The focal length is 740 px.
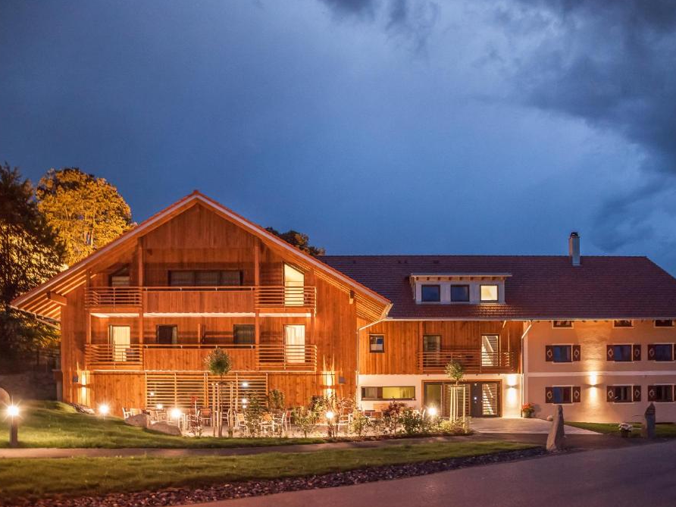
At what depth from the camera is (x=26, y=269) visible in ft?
132

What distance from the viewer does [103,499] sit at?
1254 centimetres

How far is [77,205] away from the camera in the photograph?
146ft

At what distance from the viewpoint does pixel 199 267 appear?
32.7m

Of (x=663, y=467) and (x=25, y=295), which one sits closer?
(x=663, y=467)

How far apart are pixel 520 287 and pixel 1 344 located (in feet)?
87.1

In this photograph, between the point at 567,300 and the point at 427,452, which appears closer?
the point at 427,452

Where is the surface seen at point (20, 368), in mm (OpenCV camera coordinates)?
(-17348, 6305, 41038)

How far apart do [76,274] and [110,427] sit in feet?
33.6

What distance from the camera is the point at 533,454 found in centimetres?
1914

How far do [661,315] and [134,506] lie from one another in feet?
98.4

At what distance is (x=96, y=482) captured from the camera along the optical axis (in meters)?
13.4

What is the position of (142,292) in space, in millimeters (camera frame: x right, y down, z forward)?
(-8064, 1593, 30793)

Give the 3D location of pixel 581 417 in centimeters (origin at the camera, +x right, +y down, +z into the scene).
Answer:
(1156, 780, 3504)

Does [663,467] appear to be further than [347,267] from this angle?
No

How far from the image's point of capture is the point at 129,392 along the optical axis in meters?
31.2

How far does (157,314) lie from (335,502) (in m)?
20.0

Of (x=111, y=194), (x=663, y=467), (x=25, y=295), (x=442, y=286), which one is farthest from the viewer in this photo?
(x=111, y=194)

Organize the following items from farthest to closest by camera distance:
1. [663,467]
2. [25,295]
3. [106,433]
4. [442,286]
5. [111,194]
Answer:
[111,194], [442,286], [25,295], [106,433], [663,467]

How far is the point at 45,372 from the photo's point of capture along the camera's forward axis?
4095cm

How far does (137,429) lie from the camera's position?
23748 millimetres

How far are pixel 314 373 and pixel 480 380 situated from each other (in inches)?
355

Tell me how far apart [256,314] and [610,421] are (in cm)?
1794
